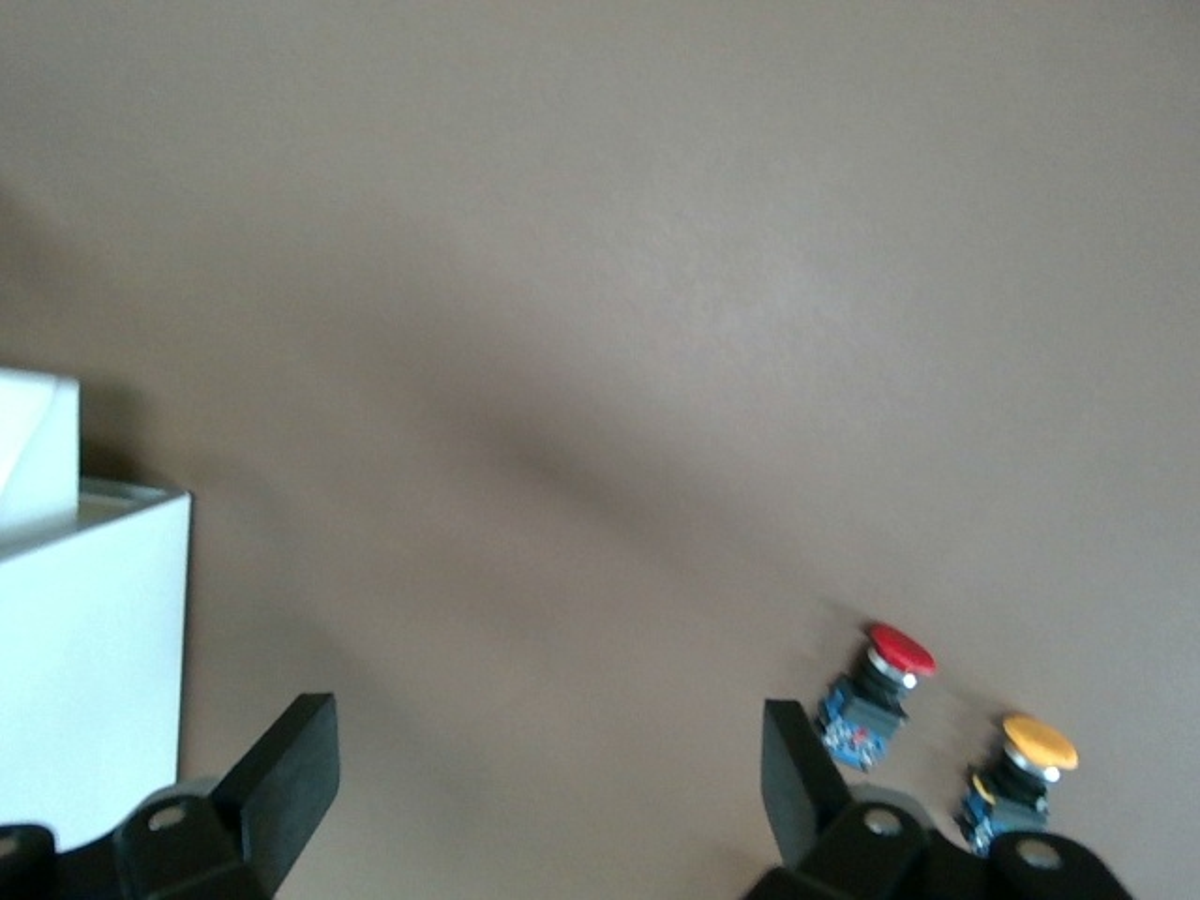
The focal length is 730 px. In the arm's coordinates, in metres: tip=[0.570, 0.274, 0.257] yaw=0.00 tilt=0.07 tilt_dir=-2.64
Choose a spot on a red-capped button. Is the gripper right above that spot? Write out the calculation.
Red-capped button: at (897, 647)
Spot straight below the gripper: (609, 488)
Offset right in the image ≈ 0.163 m
Offset up in the image ≈ -0.089 m
Image right, in the arm's axes = (cos(yaw), sin(yaw)) = (cos(0.00), sin(0.00)) = (1.000, 0.000)
Image up, in the arm's axes = (-sin(yaw), cos(yaw)) = (0.000, 1.000)
Move = offset right · image right + offset up · image up = 0.163 · (1.000, 0.000) + (-0.089) · (0.000, 1.000) = (0.163, -0.089) m
New position = tip + move = (0.570, 0.274) + (0.163, -0.089) = (0.733, 0.185) m
Length of the move = √(0.163² + (-0.089)²) = 0.186 m
Lined up (within 0.02 m)? 0.186 ≥ 0.02, so no
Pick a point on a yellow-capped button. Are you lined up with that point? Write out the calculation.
Yellow-capped button: at (1039, 741)
Spot straight below the gripper: (609, 488)
Offset right in the image ≈ 0.246 m
Offset up in the image ≈ -0.145 m
Image right, in the arm's axes = (cos(yaw), sin(yaw)) = (cos(0.00), sin(0.00)) = (1.000, 0.000)
Image up, in the arm's axes = (-sin(yaw), cos(yaw)) = (0.000, 1.000)
Move = offset right · image right + offset up · image up = 0.246 · (1.000, 0.000) + (-0.145) · (0.000, 1.000) = (0.246, -0.145) m
New position = tip + move = (0.570, 0.274) + (0.246, -0.145) = (0.816, 0.129) m
Length of the move = √(0.246² + (-0.145)²) = 0.286 m
Lined up (within 0.02 m)? 0.286 ≥ 0.02, so no
